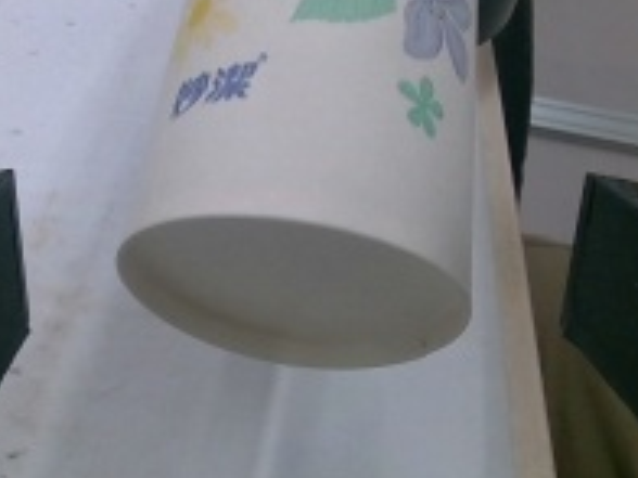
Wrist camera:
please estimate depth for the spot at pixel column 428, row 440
Roughly 215 mm.
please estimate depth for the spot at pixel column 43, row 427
Roughly 200 mm.
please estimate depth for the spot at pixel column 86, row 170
Roughly 267 mm.
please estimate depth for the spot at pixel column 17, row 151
Roughly 269 mm.
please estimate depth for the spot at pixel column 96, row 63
Roughly 310 mm.
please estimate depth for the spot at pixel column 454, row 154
Roughly 99 mm.
